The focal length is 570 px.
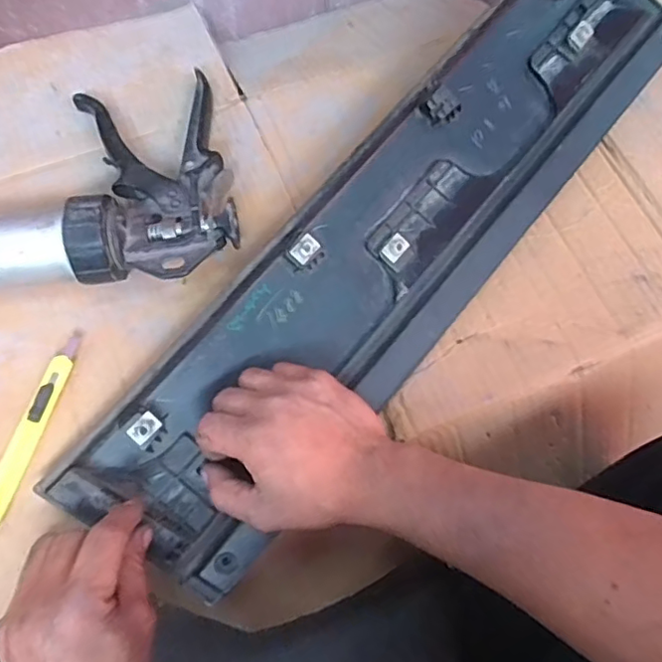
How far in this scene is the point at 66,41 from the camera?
0.53m

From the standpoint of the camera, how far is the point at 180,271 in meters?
0.42

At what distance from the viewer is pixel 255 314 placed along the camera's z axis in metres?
0.43

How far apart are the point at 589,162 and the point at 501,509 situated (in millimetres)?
317

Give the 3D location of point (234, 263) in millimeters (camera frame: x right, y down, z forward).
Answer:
(-77, -55, 455)

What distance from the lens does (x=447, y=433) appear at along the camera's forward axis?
0.43 metres

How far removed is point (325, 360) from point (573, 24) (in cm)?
35.5

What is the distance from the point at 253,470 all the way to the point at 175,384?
0.323 ft

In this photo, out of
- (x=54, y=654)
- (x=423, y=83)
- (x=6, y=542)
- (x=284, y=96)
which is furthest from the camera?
(x=284, y=96)

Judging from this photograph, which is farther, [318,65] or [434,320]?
[318,65]

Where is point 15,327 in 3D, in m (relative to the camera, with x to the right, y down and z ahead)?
(-0.239, -0.005, 0.440)

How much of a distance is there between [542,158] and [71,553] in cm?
42.5

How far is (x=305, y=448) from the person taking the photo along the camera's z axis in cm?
36.1

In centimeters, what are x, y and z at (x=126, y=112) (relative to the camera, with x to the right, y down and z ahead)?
(-18.1, -19.6, 50.1)

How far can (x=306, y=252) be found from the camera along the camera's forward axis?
0.42 meters

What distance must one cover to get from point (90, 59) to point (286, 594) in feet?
1.65

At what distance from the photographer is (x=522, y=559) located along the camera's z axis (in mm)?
311

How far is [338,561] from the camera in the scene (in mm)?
465

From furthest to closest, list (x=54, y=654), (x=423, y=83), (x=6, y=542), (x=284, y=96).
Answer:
(x=284, y=96), (x=423, y=83), (x=6, y=542), (x=54, y=654)

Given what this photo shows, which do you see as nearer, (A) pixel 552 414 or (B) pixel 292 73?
(A) pixel 552 414

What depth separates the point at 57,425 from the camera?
414 millimetres

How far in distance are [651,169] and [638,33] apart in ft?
0.37

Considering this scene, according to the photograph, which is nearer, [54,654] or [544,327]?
[54,654]
